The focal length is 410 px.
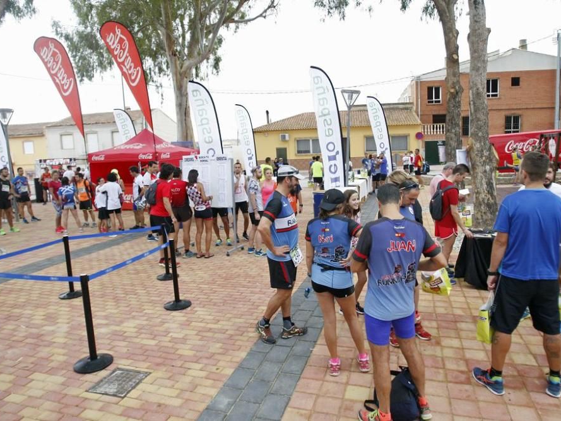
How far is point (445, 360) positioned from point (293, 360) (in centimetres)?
140

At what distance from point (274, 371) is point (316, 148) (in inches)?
1473

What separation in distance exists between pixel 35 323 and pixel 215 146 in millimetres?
6043

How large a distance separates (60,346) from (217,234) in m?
4.95

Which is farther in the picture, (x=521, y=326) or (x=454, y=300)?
(x=454, y=300)

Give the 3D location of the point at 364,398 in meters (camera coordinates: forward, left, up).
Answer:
(3.27, -0.66, -1.49)

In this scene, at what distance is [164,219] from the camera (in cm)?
763

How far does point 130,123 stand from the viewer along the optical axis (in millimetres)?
17420

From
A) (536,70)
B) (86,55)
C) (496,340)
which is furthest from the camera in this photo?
(536,70)

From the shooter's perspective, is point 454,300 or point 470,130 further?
point 470,130

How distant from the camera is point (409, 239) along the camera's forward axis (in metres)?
2.75

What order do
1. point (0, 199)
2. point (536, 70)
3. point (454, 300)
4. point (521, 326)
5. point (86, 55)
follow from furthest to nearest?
1. point (536, 70)
2. point (86, 55)
3. point (0, 199)
4. point (454, 300)
5. point (521, 326)

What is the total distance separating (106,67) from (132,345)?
21252mm

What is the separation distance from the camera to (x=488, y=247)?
18.2ft

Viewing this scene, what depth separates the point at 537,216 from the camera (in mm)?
2976

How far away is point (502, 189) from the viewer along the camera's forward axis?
16.7 m

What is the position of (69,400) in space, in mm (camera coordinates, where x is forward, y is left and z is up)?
(3439, 1775, -1598)

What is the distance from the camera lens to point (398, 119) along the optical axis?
3821cm

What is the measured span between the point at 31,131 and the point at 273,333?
55500mm

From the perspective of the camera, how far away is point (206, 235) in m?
8.16

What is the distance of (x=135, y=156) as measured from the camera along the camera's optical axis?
13093 millimetres

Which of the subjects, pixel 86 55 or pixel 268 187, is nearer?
pixel 268 187

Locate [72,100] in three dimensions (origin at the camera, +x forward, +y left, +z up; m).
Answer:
(11.77, 5.99, 3.18)
